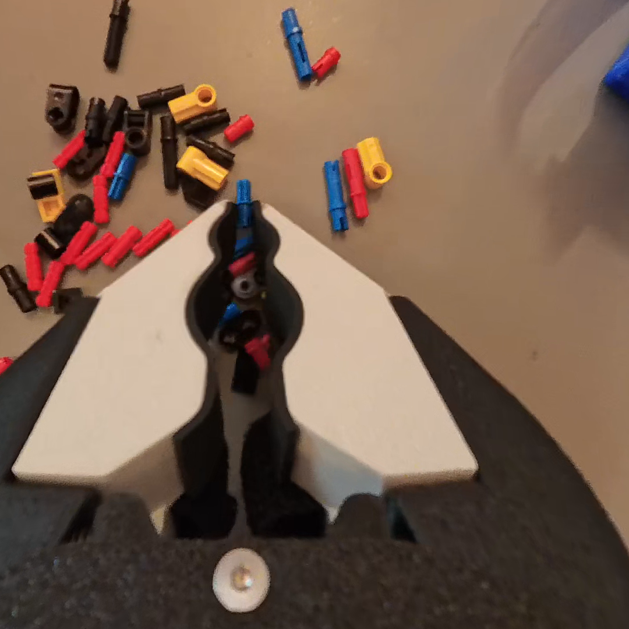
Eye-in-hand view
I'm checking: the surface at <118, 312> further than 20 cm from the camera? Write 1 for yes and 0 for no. 0
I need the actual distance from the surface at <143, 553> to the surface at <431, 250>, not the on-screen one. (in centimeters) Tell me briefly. The distance is about 14 cm.
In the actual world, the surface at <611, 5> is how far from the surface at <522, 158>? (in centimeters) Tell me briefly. Around 7 cm, point to point.
